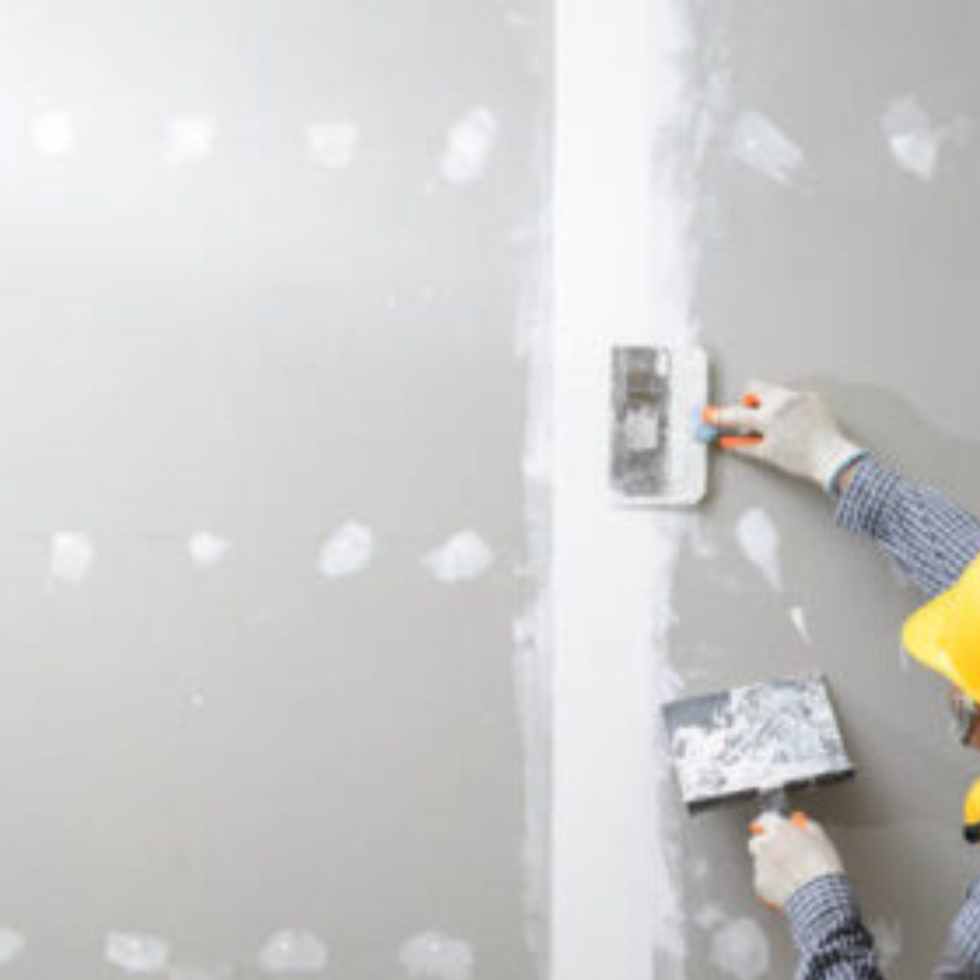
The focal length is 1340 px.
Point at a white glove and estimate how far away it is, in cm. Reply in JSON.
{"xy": [785, 432], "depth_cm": 157.5}
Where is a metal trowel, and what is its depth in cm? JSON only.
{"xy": [754, 743], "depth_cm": 157.3}
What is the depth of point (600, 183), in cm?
161.8
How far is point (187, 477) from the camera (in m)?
1.639
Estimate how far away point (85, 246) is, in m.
1.644
